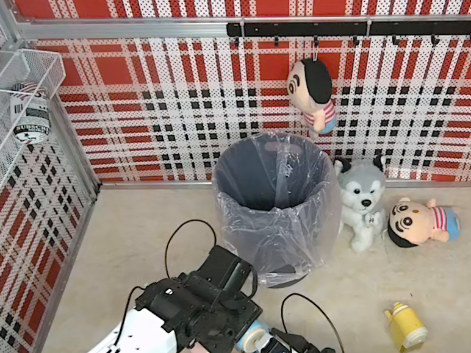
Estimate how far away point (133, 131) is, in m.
1.15
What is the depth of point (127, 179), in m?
1.28
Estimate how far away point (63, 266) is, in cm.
111.9
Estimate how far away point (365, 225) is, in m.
1.04
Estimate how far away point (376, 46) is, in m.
0.97
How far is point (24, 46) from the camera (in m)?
0.92
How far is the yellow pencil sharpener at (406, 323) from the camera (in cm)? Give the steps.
Edge pixels: (399, 301), (413, 345)
Real size: about 8.9 cm
Size in the image = sqrt((413 - 399)^2 + (345 - 301)^2) = 46 px
Focal length: about 450 px
Depth = focal length * real size / size in the image = 450 * 8.9 / 46 = 87.1 cm
